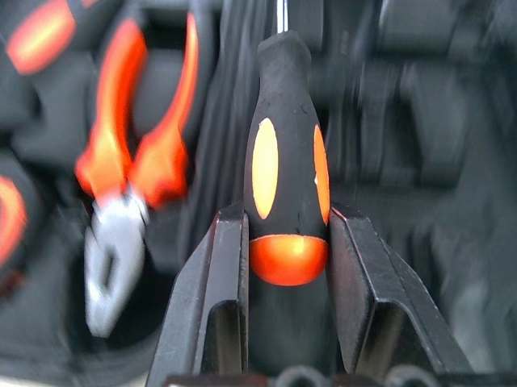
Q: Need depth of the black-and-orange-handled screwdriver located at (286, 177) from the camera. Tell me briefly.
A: Looking through the camera, the black-and-orange-handled screwdriver located at (286, 177) is about 9cm away.
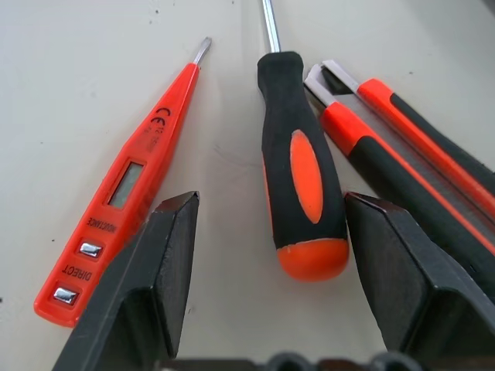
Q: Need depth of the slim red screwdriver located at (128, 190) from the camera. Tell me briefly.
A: Looking through the camera, the slim red screwdriver located at (128, 190) is about 11cm away.
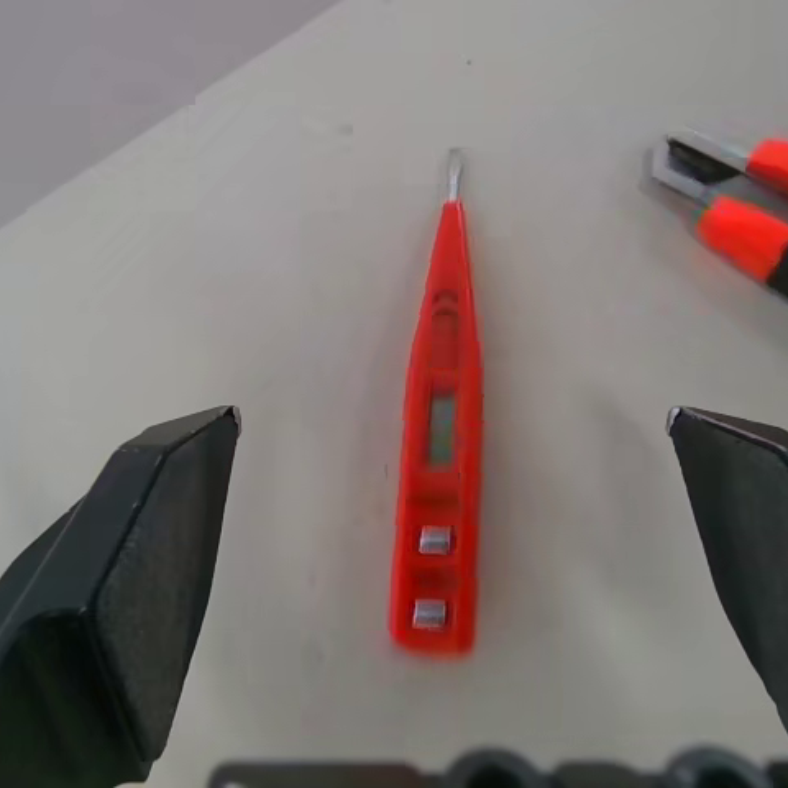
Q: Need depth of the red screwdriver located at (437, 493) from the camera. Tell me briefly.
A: Looking through the camera, the red screwdriver located at (437, 493) is about 13cm away.
